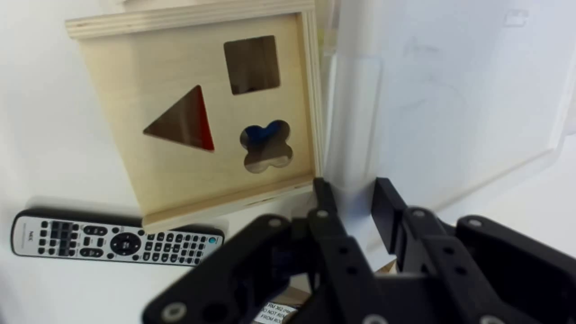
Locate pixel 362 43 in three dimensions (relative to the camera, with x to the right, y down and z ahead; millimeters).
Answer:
(29, -49, 135)

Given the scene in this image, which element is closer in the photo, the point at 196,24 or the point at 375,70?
the point at 375,70

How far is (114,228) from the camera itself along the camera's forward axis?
34.9cm

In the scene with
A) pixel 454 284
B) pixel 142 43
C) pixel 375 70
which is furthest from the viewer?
pixel 142 43

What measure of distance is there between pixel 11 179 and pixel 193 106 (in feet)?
0.771

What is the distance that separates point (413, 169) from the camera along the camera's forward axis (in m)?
0.212

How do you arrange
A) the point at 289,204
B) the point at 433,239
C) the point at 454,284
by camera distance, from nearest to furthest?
1. the point at 454,284
2. the point at 433,239
3. the point at 289,204

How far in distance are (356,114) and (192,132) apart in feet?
0.402

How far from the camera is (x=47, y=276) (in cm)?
36.7

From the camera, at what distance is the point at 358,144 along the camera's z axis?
152 mm

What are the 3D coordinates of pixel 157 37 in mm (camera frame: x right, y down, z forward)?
(-75, -72, 188)

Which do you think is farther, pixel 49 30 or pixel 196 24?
pixel 49 30

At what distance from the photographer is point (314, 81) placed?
0.751ft

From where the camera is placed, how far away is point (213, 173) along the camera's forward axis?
23.9 cm

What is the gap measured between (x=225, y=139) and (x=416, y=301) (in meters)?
0.174

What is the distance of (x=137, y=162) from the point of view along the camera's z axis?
218 mm

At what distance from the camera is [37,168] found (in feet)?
1.055

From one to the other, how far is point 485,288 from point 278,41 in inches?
7.13

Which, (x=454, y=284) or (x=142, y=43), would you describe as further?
(x=142, y=43)

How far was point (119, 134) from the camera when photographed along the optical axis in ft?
0.684

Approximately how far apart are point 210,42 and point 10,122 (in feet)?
0.758

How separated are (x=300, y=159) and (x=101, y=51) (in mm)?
146

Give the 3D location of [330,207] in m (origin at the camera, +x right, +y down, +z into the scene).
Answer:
(0.016, 0.018, 0.134)
